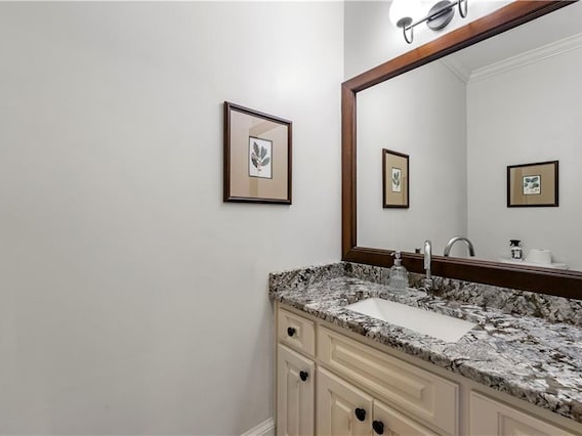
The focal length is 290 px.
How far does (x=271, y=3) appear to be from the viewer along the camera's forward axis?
1.39m

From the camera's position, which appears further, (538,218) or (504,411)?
(538,218)

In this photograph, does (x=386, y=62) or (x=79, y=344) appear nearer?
(x=79, y=344)

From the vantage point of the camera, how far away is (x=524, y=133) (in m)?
1.15

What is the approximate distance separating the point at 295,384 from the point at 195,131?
1.17 metres

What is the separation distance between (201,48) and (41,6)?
0.51 m

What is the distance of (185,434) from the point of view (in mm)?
1143

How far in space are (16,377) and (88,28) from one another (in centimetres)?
111

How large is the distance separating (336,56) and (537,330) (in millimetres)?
1612

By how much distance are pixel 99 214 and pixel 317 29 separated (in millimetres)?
1468

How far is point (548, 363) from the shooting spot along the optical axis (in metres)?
0.74

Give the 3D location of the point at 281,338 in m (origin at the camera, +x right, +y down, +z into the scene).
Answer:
(-0.05, 0.58, 1.37)

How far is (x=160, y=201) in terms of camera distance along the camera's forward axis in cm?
106

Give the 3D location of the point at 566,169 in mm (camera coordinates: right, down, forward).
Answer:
(978, -174, 1056)

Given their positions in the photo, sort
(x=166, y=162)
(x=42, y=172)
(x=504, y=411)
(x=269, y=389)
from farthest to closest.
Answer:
(x=269, y=389) → (x=166, y=162) → (x=42, y=172) → (x=504, y=411)

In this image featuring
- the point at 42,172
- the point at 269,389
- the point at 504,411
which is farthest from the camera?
the point at 269,389

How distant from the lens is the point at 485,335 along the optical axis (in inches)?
36.7

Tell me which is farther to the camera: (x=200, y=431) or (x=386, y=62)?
(x=386, y=62)

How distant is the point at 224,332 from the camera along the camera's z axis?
1.25 meters

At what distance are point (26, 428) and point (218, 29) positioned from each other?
5.15 feet

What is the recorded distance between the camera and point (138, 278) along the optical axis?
3.37 ft

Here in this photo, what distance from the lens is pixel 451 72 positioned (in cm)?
135

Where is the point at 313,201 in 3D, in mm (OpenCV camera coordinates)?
(119, -95, 1598)
